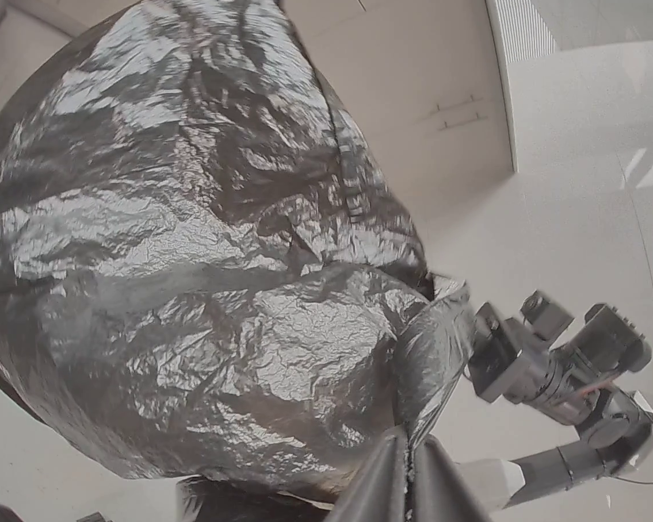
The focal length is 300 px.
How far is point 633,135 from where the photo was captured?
690mm

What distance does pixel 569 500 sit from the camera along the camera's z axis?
591mm

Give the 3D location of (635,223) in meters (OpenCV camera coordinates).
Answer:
(1.014, -0.149, 0.656)

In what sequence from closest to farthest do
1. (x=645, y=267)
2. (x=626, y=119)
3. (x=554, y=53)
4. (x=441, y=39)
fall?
(x=441, y=39)
(x=645, y=267)
(x=626, y=119)
(x=554, y=53)

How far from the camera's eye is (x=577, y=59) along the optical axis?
0.862m

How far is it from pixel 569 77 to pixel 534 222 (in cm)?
71.0

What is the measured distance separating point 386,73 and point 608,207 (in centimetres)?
86.4

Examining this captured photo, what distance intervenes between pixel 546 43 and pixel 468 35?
96.5 centimetres

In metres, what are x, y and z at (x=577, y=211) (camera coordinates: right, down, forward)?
(0.851, -0.190, 0.793)

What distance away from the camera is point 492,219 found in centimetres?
97.9

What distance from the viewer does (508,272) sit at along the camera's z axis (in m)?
0.908

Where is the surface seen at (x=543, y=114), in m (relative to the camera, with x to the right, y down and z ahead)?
(0.833, -0.621, 0.926)

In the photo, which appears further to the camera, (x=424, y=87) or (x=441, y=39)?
(x=424, y=87)

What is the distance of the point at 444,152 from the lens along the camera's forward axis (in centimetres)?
90.8

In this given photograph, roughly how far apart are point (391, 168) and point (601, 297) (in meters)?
0.853

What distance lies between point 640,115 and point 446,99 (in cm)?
88.0

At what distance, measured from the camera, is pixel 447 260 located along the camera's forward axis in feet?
3.462

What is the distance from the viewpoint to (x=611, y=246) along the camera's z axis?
2.298ft

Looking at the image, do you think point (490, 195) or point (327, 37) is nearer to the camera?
point (327, 37)

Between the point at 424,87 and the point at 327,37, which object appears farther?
the point at 424,87

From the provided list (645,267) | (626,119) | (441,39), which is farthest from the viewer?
(626,119)

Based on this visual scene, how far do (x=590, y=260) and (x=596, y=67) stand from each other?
2.919ft

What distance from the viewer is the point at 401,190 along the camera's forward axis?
1.167 meters
